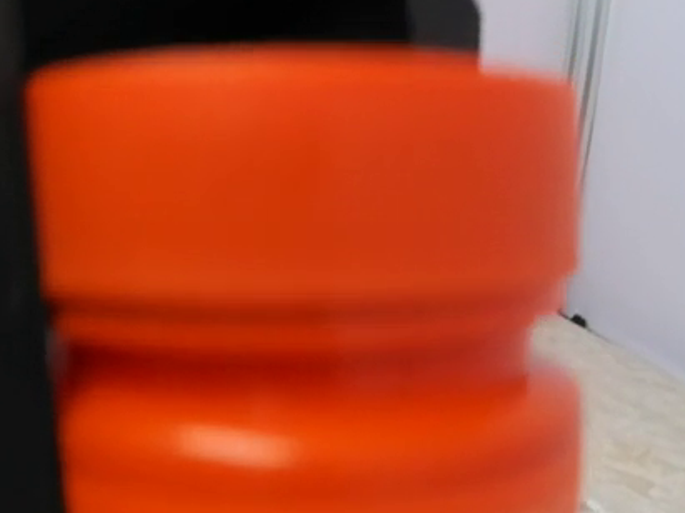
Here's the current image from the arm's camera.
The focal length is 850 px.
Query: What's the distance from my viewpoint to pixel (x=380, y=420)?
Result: approx. 5.5 centimeters
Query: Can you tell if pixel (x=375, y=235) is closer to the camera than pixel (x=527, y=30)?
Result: yes
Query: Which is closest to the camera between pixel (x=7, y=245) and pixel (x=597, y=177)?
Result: pixel (x=7, y=245)
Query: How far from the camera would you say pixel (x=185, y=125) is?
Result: approx. 5.0 centimeters
